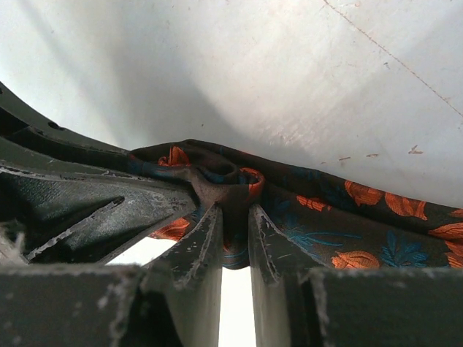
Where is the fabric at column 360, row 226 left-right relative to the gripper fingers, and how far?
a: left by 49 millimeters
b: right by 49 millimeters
b
